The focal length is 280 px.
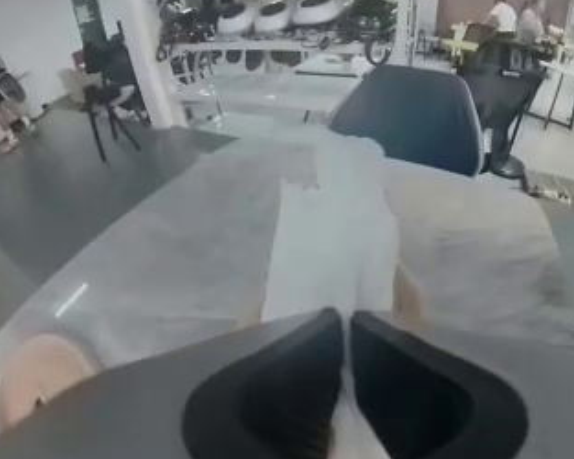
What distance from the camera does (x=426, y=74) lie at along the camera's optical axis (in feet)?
2.070

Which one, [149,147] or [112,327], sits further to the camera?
[149,147]

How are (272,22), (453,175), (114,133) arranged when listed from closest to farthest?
(453,175) → (272,22) → (114,133)

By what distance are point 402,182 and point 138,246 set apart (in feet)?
1.426

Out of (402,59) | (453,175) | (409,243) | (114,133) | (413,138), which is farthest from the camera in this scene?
(114,133)

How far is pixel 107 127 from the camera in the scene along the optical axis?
277.9 centimetres

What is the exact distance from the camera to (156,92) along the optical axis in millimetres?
2215

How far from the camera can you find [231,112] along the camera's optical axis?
2932mm

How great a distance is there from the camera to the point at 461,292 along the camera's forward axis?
284 mm

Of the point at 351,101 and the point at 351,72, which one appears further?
the point at 351,72

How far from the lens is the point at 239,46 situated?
1637 millimetres

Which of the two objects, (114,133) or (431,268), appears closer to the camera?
(431,268)

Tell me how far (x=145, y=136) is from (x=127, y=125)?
0.493 meters

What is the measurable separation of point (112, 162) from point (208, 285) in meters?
2.370

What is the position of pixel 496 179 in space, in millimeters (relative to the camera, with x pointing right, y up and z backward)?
(1713, 369, -1847)

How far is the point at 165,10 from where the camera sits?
6.209 ft

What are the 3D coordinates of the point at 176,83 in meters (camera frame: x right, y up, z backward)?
(-1.071, 1.303, -2.332)

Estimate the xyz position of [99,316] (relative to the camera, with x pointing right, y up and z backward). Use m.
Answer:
(-0.243, -0.117, -0.340)

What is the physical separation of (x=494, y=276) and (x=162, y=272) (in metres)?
0.432

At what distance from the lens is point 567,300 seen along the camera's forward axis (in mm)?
233

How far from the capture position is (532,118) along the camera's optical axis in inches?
92.55

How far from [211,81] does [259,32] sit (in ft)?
3.364

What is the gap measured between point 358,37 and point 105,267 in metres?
1.536
